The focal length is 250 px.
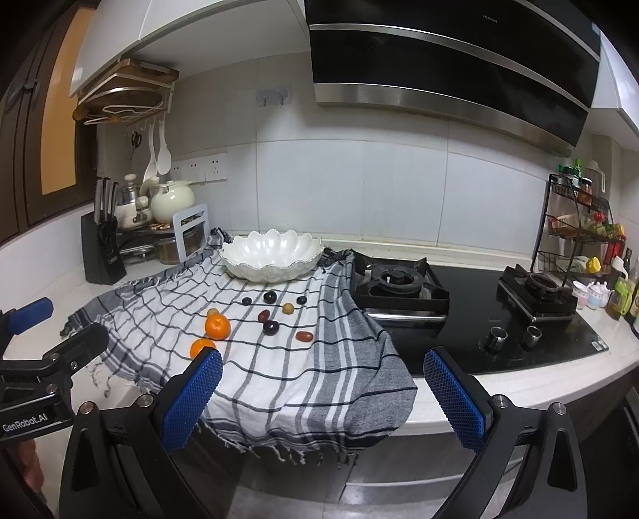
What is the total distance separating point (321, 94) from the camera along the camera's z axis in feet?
1.676

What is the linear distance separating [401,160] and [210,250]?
25.98 inches

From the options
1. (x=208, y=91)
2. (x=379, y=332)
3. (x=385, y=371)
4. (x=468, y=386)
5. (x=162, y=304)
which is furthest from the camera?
(x=208, y=91)

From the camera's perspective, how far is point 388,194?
0.703 metres

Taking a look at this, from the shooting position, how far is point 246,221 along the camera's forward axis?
796 millimetres

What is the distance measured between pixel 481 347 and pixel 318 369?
0.305 meters

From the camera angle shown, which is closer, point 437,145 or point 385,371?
point 385,371

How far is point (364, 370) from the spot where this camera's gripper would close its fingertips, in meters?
0.241

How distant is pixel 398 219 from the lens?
733 millimetres

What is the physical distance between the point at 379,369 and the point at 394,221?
0.531m

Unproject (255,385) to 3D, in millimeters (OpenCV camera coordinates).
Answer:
(-97, 158, 318)

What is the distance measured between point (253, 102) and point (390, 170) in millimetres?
484

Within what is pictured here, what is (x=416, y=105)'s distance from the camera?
0.492 metres

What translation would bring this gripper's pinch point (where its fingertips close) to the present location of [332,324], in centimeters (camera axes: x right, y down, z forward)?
(1.5, 5.5, 31.3)

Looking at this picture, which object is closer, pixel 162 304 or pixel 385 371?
pixel 385 371

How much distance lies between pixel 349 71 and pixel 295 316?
592 millimetres

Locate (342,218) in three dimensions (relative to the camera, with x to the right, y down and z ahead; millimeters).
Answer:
(60, -173, 756)

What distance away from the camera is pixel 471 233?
0.713 meters

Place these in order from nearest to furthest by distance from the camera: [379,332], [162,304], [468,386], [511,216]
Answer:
[468,386] < [379,332] < [162,304] < [511,216]

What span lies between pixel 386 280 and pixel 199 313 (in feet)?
1.360

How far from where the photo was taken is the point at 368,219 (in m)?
0.746

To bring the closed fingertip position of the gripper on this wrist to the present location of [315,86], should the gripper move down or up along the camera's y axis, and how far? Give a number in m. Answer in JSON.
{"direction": "up", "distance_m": 0.515}

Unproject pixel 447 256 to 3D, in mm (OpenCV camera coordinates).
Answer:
(408, -60, 740)

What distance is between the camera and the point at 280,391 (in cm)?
31.1

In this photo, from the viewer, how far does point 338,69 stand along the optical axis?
44.6 centimetres

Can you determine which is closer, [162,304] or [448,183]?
[162,304]

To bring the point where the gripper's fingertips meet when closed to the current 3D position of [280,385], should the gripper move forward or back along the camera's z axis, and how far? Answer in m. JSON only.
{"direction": "forward", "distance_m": 0.193}
